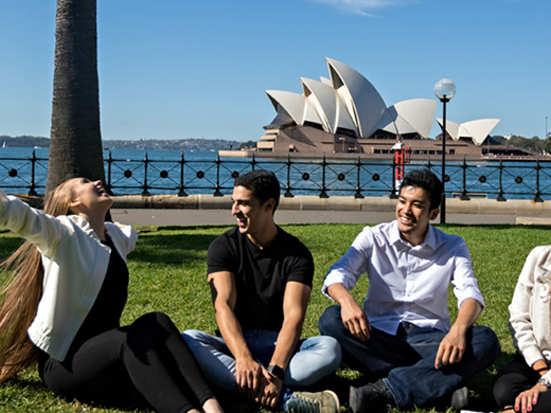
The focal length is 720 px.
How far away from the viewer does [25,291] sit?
284 cm

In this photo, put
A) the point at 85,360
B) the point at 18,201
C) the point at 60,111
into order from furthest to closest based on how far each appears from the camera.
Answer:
the point at 60,111 → the point at 85,360 → the point at 18,201

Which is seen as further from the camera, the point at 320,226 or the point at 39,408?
the point at 320,226

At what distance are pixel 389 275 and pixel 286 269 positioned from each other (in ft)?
1.54

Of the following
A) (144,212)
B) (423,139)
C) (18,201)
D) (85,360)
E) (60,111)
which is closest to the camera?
(18,201)

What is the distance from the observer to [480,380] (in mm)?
3377

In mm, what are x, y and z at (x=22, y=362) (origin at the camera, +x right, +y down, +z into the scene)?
(-1040, 643, 2971)

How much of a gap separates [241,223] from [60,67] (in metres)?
6.25

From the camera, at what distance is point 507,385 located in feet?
9.13

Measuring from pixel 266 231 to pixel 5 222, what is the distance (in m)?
1.08

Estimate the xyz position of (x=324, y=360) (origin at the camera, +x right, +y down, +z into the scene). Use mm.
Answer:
(196, 614, 2873)

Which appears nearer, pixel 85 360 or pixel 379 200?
pixel 85 360

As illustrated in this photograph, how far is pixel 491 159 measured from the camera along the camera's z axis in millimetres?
75875

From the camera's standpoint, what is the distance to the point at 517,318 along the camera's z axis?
9.48 feet

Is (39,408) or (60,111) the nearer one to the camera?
(39,408)

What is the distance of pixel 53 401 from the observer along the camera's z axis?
2871 mm

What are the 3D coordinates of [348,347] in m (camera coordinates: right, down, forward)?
(0.31, 0.60, 3.08)

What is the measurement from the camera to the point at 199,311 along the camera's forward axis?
14.8ft

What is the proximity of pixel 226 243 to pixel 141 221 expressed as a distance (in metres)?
7.95

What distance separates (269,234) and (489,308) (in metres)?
2.34

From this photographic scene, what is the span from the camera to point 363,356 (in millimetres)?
3062

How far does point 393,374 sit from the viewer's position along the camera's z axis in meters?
2.90

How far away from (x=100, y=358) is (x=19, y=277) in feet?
1.69
